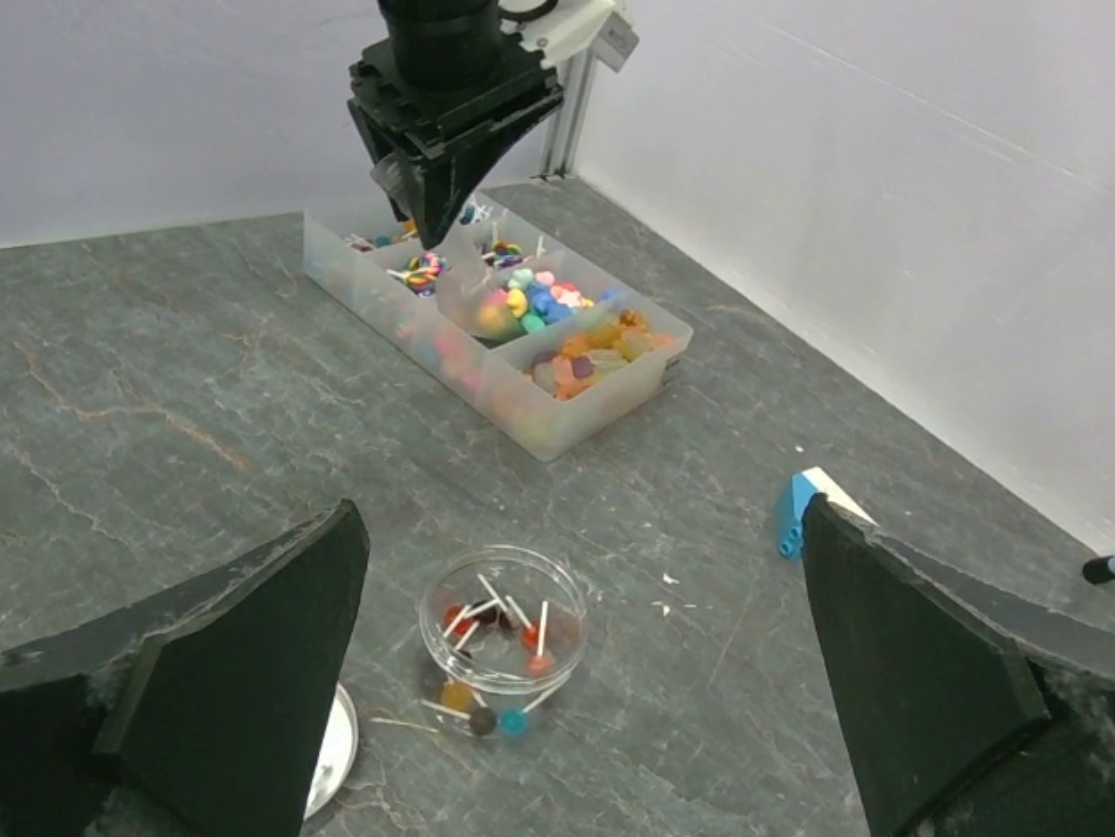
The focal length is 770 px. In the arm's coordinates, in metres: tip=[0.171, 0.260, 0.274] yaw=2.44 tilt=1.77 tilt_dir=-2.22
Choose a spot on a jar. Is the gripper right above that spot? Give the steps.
Jar: pixel (503, 621)
Where the gripper would land: below the picture
Offset right in the picture ≈ 0.014 m
Offset up in the picture ≈ 0.163 m
Picture right, in the arm's axes = (cos(yaw), sin(yaw)) = (cos(2.44), sin(2.44)) = (-0.764, 0.645)
Picture up, in the arm's axes = (-sin(yaw), cos(yaw)) = (-0.645, -0.764)
Move = offset right * picture right + offset up * picture up = 0.014 * (-0.764, 0.645) + 0.163 * (-0.645, -0.764) = (-0.116, -0.116) m
New position = tip + move = (0.171, 0.260) + (-0.116, -0.116) = (0.055, 0.144) m
Distance to move = sqrt((-0.116)^2 + (-0.116)^2) = 0.164 m
Lined up (within 0.02 m)? 0.164 >= 0.02, so no
